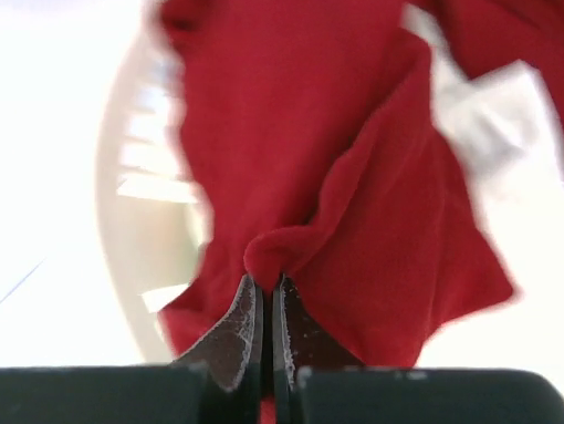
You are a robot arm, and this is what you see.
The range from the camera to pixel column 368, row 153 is 17.0 cm.
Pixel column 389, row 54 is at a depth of 19.9 cm.
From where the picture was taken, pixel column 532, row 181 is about 20.1 cm away.
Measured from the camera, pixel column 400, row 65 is 19.8 cm away.
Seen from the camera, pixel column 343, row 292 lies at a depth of 16.1 cm.
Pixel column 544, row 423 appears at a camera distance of 3.1 cm.
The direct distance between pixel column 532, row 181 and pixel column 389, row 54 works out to 8.8 cm.
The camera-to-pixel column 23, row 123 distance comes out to 47.4 cm.
